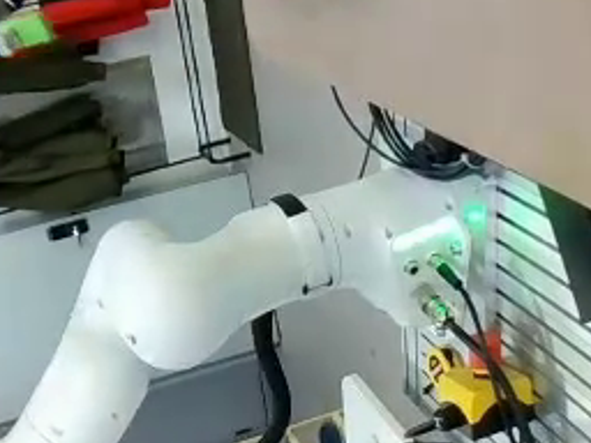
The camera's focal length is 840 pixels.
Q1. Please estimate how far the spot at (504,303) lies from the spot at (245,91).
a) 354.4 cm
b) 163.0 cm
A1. a)

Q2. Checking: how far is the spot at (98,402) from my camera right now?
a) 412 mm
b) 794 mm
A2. b)

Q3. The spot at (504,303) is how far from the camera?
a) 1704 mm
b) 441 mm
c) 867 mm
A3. c)

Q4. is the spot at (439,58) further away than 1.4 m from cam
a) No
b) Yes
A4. a)

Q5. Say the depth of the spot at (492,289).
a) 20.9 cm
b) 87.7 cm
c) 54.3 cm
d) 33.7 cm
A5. b)

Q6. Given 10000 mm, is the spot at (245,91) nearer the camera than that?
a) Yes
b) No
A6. a)

